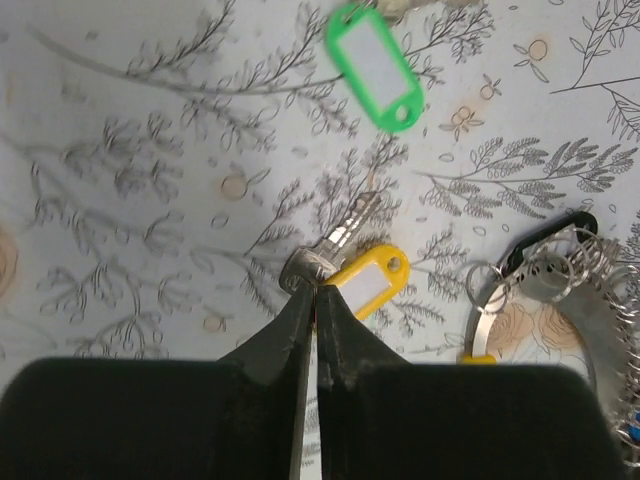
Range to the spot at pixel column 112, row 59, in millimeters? Roughly 125 millimeters
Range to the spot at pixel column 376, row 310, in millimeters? Roughly 169 millimeters
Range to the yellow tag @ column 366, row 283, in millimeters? Roughly 157 millimeters
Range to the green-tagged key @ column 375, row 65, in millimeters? Roughly 141 millimeters
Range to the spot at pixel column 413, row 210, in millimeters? Roughly 162 millimeters
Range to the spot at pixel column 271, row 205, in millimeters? Roughly 148 millimeters
